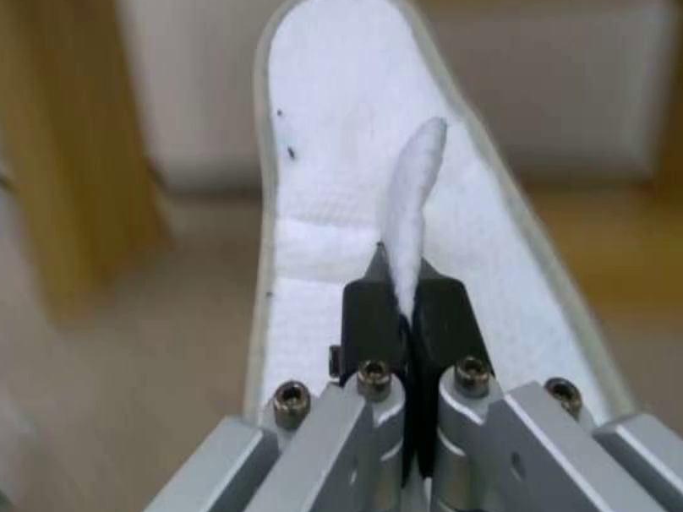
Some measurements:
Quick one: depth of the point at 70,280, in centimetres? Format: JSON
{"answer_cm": 79.8}
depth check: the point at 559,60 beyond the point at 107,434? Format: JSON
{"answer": true}
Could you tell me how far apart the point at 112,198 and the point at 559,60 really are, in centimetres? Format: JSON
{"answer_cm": 114.5}
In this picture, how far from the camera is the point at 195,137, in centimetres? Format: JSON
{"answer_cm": 131.8}
